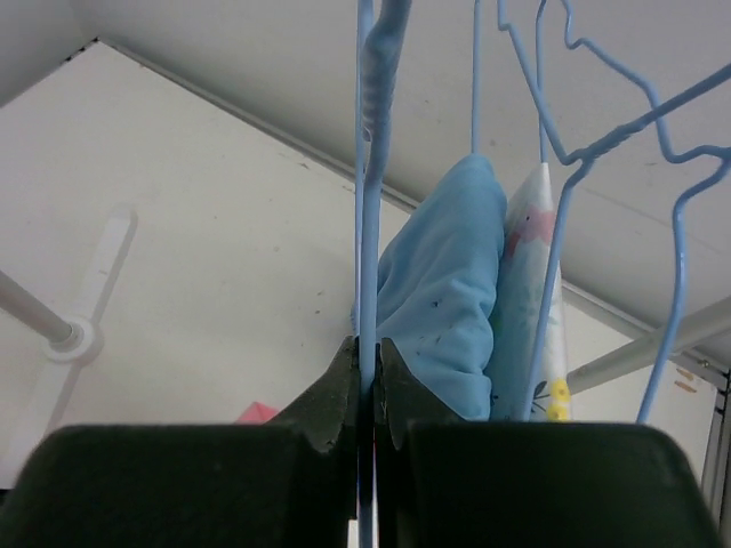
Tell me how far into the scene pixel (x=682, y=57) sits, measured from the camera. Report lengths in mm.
The camera is 400 mm from pixel (x=682, y=57).

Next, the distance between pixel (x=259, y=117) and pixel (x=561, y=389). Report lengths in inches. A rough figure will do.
Looks like 26 in.

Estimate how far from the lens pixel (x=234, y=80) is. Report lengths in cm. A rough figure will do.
I'd say 72 cm.

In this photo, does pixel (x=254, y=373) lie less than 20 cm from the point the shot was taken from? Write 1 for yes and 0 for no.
0

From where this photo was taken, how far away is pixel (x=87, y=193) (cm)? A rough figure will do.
I'd estimate 61 cm.

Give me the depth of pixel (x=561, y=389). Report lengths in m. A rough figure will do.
It's about 0.27 m away.

